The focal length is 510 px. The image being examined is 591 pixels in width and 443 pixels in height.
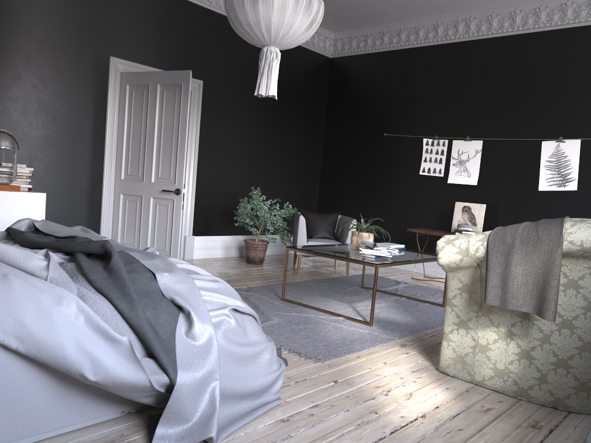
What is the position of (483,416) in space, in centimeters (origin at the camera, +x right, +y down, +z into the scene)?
(104, 102, 282)

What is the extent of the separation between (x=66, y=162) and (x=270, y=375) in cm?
435

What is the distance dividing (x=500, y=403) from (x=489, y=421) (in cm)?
32

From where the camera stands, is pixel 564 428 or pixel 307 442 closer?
pixel 307 442

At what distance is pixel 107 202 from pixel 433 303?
4.08 meters

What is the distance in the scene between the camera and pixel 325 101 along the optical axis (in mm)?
9228

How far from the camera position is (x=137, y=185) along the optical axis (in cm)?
623

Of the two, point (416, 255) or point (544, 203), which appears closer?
point (416, 255)

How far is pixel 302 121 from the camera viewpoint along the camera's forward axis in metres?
8.84

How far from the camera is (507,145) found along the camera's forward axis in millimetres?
7155

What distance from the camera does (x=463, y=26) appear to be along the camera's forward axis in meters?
7.52

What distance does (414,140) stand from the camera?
810 centimetres

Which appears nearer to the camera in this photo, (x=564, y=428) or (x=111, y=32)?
(x=564, y=428)

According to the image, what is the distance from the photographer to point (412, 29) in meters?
8.06

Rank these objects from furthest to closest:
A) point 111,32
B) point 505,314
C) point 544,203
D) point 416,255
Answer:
point 544,203
point 111,32
point 416,255
point 505,314

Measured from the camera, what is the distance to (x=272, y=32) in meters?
3.82

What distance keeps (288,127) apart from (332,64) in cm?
158

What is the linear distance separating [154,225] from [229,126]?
7.33 ft

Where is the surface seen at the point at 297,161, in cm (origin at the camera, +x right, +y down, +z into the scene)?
(4, -122, 888)

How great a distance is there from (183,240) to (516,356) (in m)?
5.15

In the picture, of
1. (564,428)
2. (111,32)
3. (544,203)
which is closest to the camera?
(564,428)

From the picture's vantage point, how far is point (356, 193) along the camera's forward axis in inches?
348

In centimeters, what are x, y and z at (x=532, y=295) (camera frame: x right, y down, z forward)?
(133, 35, 287)
